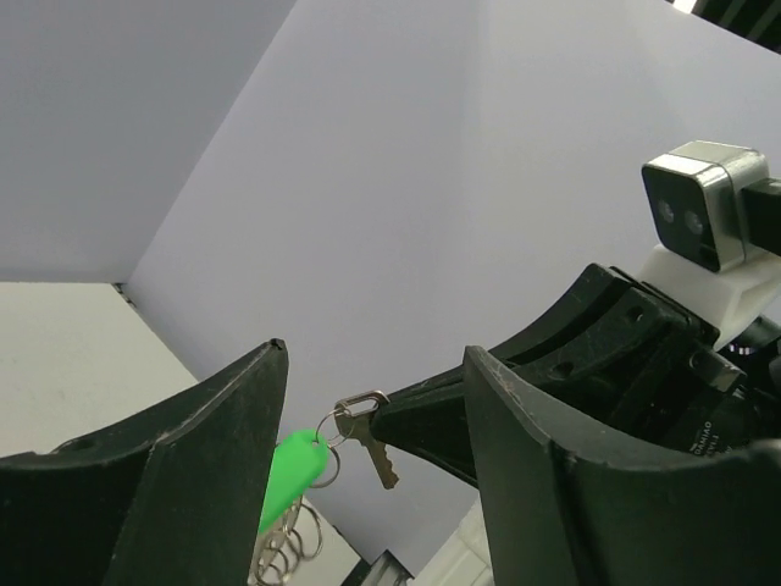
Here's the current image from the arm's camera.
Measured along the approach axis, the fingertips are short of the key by 0.6 cm.
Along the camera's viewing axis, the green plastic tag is 19.8 cm out.
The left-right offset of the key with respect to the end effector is 1.1 cm to the left.
